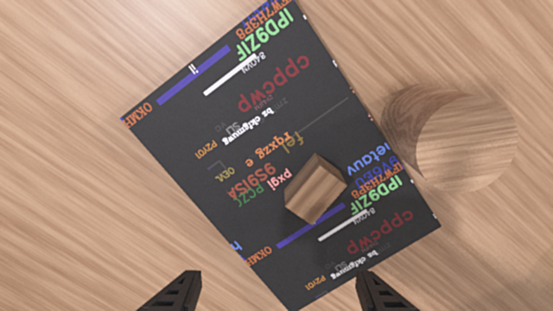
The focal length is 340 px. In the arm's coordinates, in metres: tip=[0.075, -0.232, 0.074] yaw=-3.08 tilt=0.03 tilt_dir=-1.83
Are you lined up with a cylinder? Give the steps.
Cylinder: at (450, 136)
Spot straight below the gripper: (277, 175)
Error right in the picture ≈ 0.102 m
Error up in the picture ≈ 0.046 m
Picture right, in the arm's axes = (cos(yaw), sin(yaw)) = (cos(-3.08), sin(-3.08)) = (-0.998, -0.062)
Picture up, in the arm's axes = (-sin(yaw), cos(yaw)) = (0.062, -0.998)
Move = error right · picture right + error up · picture up = 0.102 · (-0.998, -0.062) + 0.046 · (0.062, -0.998) = (-0.099, -0.052) m
New position = tip + move = (0.075, -0.232) + (-0.099, -0.052) = (-0.024, -0.284) m
Distance to move = √((-0.099)² + (-0.052)²) = 0.112 m
Lined up (within 0.02 m)? 0.112 ≥ 0.02, so no
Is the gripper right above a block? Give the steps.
Block: at (314, 189)
Spot straight below the gripper: (277, 175)
Error right in the picture ≈ 0.025 m
Error up in the picture ≈ 0.001 m
Picture right, in the arm's axes = (cos(yaw), sin(yaw)) = (cos(-3.08), sin(-3.08)) = (-0.998, -0.062)
Picture up, in the arm's axes = (-sin(yaw), cos(yaw)) = (0.062, -0.998)
Move = error right · picture right + error up · picture up = 0.025 · (-0.998, -0.062) + 0.001 · (0.062, -0.998) = (-0.025, -0.003) m
New position = tip + move = (0.075, -0.232) + (-0.025, -0.003) = (0.050, -0.235) m
Distance to move = √((-0.025)² + (-0.003)²) = 0.025 m
Lined up (within 0.02 m)? 0.025 ≥ 0.02, so no
